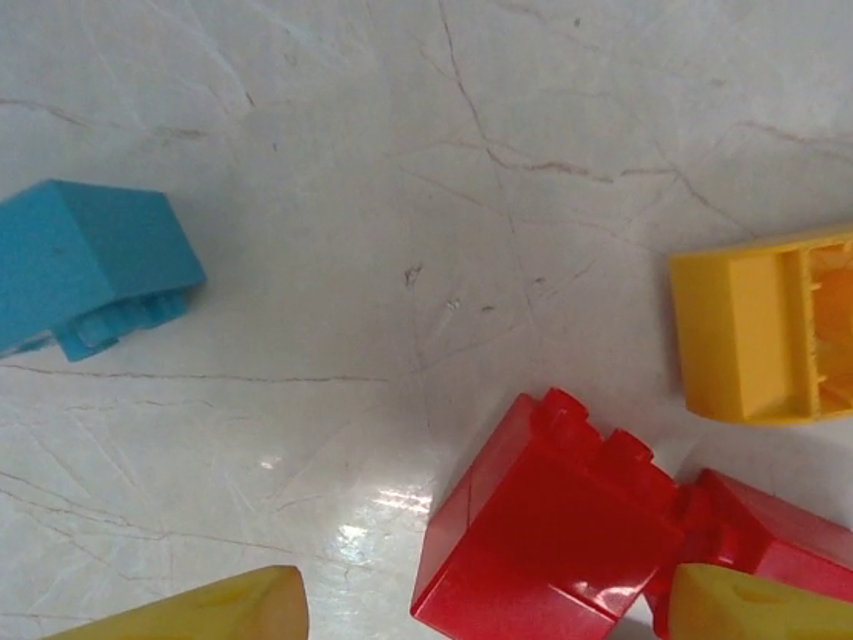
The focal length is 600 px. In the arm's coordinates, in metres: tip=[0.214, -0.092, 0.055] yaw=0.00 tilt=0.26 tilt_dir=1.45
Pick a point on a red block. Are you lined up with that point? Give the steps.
Red block: at (554, 533)
Going straight down, the gripper lands at: (485, 570)
Error right in the image ~ 0.012 m
Error up in the image ~ 0.007 m
Image right, in the arm's axes = (cos(yaw), sin(yaw)) = (cos(0.00), sin(0.00)) = (1.000, 0.000)
Image up, in the arm's axes = (-sin(yaw), cos(yaw)) = (0.000, 1.000)
Move = error right * image right + error up * image up = 0.012 * (1.000, 0.000) + 0.007 * (0.000, 1.000) = (0.012, 0.007) m
Goal = tip + move = (0.214, -0.092) + (0.012, 0.007) = (0.226, -0.085) m
Length of the move = sqrt(0.012**2 + 0.007**2) = 0.014 m
Lined up (within 0.02 m)? 0.014 < 0.02, so yes
